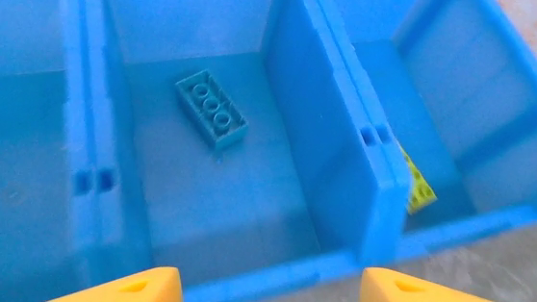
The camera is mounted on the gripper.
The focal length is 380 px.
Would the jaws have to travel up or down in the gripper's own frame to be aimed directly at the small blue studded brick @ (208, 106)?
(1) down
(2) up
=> 1
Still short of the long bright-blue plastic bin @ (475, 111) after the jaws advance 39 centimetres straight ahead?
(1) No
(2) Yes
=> 1
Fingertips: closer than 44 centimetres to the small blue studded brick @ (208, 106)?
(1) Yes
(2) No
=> 1
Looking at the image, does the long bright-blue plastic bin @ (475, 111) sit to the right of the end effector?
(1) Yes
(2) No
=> 1
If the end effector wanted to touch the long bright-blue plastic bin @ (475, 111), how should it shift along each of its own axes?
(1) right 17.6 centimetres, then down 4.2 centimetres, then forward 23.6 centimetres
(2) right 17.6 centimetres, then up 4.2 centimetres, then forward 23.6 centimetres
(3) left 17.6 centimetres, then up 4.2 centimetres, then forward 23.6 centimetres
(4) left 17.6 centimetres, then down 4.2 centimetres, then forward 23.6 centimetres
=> 1
